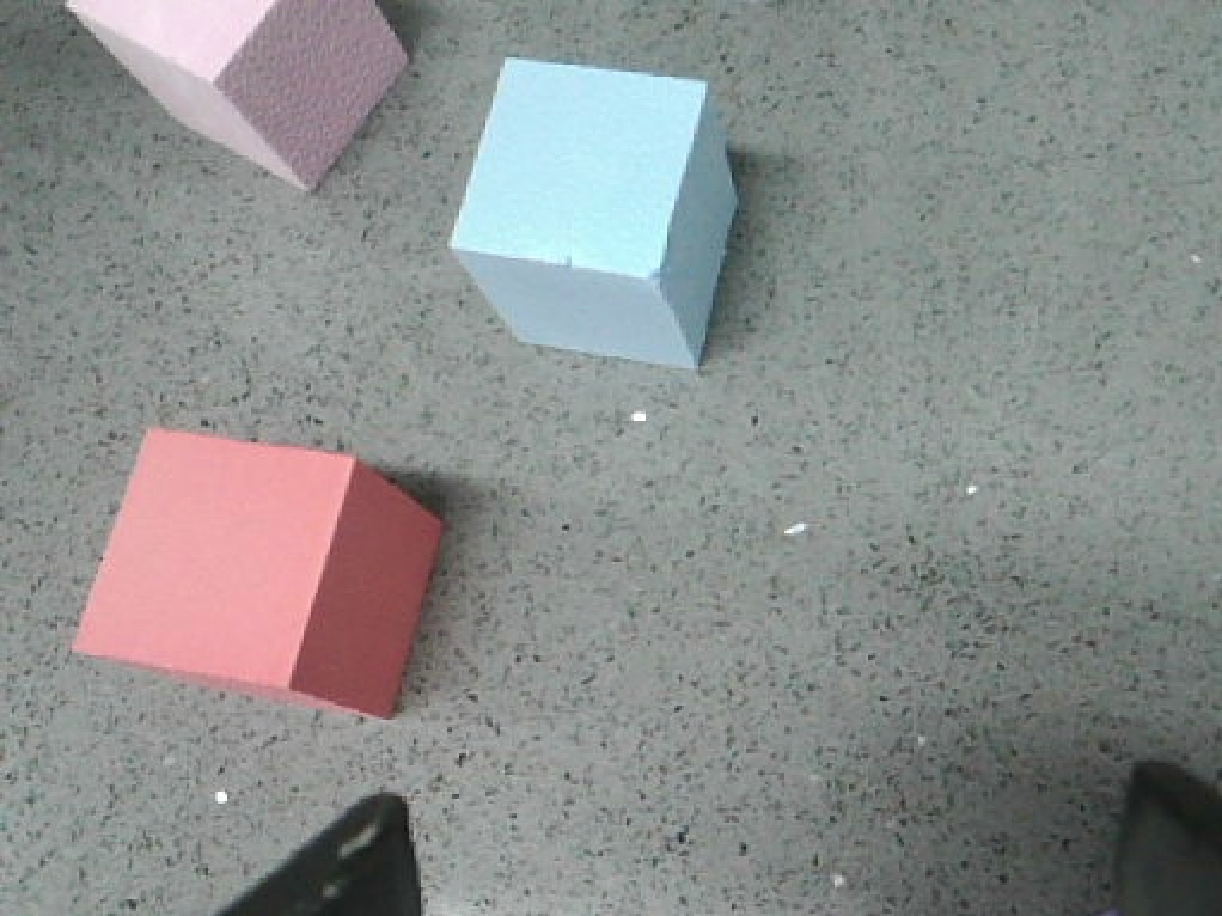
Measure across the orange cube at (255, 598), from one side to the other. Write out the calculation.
True size: about 6.2 cm
Edges: (233, 688), (293, 449)
Size in pixels = sqrt((293 - 233)^2 + (688 - 449)^2) = 246 px
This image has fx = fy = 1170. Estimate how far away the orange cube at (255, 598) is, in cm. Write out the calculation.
Depth = focal length * true size / size in pixels = 1170 * 6.2 / 246 = 29.5 cm
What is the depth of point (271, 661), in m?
0.293
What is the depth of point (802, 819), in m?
0.326
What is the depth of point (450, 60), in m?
0.409
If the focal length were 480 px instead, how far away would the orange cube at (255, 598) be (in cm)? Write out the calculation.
Depth = focal length * true size / size in pixels = 480 * 6.2 / 246 = 12.1 cm
